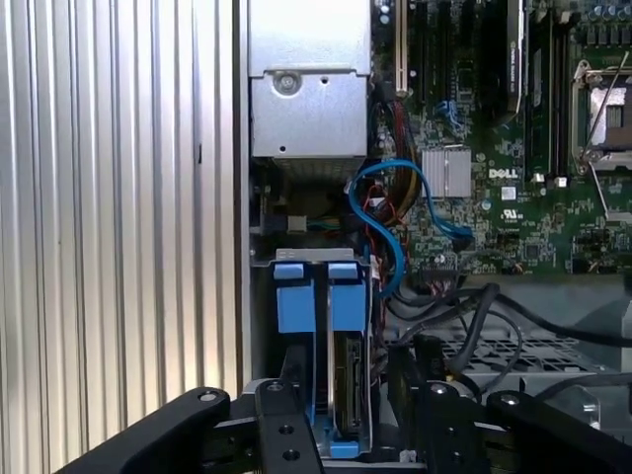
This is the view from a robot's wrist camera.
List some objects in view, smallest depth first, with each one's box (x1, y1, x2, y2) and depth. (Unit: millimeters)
black cable: [534, 372, 632, 402]; 264 mm
black cable: [480, 310, 523, 395]; 278 mm
black cable: [497, 293, 632, 348]; 306 mm
silver heatsink: [422, 149, 472, 198]; 348 mm
green motherboard: [406, 2, 632, 275]; 356 mm
black cable: [399, 288, 481, 344]; 358 mm
black cable: [386, 288, 482, 322]; 366 mm

